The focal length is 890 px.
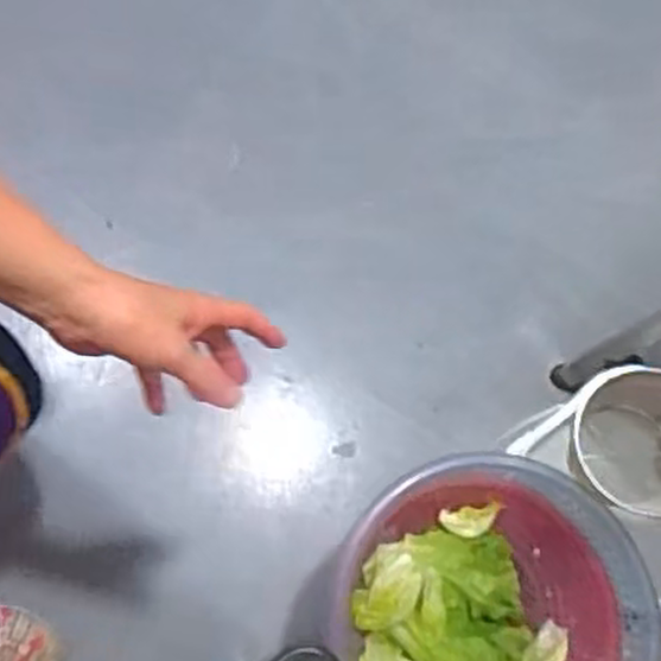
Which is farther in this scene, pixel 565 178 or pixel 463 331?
pixel 565 178

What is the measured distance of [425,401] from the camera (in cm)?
126.0

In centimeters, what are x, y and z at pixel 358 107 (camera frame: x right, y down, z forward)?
(4.6, -36.9, 144.1)

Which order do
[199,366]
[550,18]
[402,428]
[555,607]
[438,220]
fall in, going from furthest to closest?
[550,18] > [438,220] > [402,428] > [555,607] > [199,366]

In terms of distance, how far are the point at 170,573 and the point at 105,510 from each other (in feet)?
0.405

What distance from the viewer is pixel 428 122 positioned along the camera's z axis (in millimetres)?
1451

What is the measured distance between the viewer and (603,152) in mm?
1516

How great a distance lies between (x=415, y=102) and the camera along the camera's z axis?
4.763 ft

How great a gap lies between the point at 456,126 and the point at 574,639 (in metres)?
0.799

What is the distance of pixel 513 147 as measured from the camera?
4.792 feet

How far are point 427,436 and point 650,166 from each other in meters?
0.659

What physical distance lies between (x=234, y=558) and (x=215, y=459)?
13.3 centimetres

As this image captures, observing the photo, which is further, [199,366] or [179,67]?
[179,67]

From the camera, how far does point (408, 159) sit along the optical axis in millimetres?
1429

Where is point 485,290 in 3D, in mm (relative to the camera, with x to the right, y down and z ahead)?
(232, -65, 1369)

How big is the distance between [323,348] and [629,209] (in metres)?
0.584

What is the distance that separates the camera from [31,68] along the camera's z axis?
149.2 centimetres

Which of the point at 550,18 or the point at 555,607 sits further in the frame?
the point at 550,18

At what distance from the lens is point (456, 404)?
49.77 inches

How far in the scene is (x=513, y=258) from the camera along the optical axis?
139.9cm

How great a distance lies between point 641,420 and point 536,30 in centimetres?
81.8

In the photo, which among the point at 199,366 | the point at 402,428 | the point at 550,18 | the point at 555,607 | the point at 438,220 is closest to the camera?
the point at 199,366

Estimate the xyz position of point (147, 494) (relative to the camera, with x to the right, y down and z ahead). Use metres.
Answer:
(-0.254, 0.222, 1.233)
